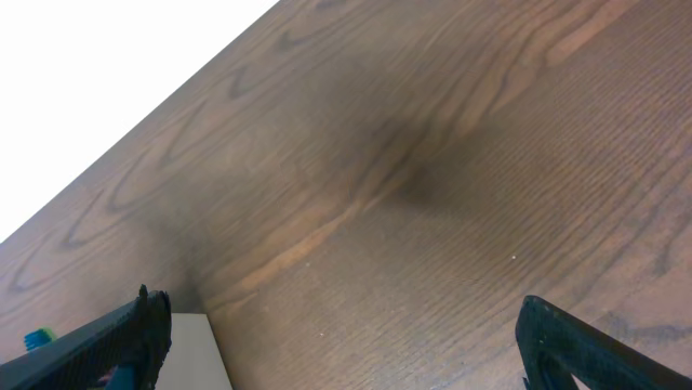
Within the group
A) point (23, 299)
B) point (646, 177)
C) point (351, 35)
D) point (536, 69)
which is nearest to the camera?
point (646, 177)

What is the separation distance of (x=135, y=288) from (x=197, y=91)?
0.279 m

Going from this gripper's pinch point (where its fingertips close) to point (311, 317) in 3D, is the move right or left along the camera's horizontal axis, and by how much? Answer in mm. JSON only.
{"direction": "left", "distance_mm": 29}

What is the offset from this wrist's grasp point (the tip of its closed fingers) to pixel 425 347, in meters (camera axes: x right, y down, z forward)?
(0.068, 0.092, 0.193)

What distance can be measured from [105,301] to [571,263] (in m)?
0.512

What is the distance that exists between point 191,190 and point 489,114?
1.173 ft

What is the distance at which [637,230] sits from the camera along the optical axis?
26.1cm

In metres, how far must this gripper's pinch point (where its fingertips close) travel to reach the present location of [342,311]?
0.240

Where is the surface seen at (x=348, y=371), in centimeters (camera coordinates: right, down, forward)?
(0.5, 15.4, 30.4)

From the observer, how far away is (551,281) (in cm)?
27.1

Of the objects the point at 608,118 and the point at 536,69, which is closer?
the point at 608,118

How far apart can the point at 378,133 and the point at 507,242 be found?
0.164 m

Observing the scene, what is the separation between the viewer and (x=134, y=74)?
47.7 cm

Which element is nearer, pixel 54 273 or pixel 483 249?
pixel 483 249

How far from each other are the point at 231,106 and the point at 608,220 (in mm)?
429

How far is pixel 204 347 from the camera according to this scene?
1.121 ft

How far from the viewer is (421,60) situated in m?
0.384

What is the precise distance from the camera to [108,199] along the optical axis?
0.501 meters

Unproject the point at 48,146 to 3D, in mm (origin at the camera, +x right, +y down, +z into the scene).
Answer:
(-416, -66, 491)

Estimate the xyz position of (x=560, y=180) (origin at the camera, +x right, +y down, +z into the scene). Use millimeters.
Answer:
(183, -11, 292)

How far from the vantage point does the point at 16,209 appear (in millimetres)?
538

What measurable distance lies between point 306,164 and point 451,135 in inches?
6.18

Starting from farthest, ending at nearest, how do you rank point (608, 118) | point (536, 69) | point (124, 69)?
1. point (124, 69)
2. point (536, 69)
3. point (608, 118)

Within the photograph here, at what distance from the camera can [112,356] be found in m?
0.072

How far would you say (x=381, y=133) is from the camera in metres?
0.371

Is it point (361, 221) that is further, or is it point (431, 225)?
point (361, 221)

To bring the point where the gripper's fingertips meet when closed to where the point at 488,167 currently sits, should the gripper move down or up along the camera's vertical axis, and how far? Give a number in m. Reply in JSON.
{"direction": "up", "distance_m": 0.059}
